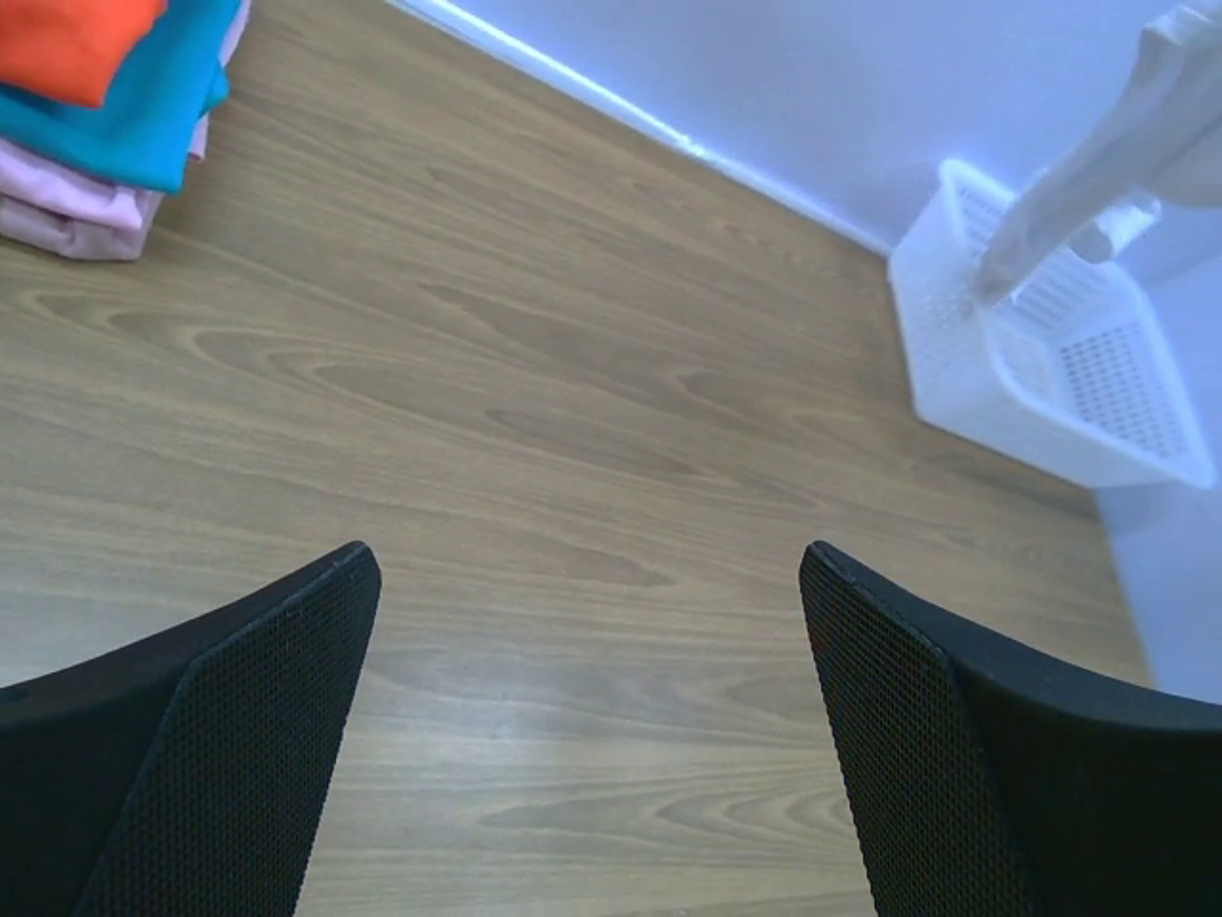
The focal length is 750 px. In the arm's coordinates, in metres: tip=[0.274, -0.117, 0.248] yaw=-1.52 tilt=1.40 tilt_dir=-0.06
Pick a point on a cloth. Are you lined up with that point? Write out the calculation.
Cloth: at (134, 142)
Going straight down, the gripper lands at: (322, 728)
Offset right in the image: about -0.132 m
Offset up in the image: about 0.218 m
Image right, in the arm's axes = (cos(yaw), sin(yaw)) = (cos(-1.52), sin(-1.52)) = (0.051, -0.999)
Image up, in the arm's axes = (-sin(yaw), cos(yaw)) = (0.999, 0.051)
Move = offset right * image right + offset up * image up = -0.132 * (0.051, -0.999) + 0.218 * (0.999, 0.051) = (0.211, 0.143) m
Goal = tip + move = (0.274, -0.117) + (0.211, 0.143) = (0.485, 0.026) m
Distance to move = sqrt(0.211^2 + 0.143^2) = 0.255 m
Lined up (within 0.02 m)? 0.255 >= 0.02, so no
